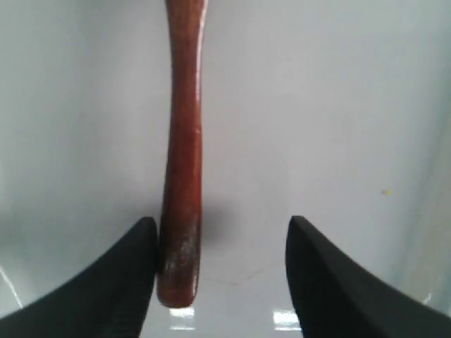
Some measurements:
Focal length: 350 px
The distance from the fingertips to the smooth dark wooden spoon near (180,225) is 2.1 centimetres.
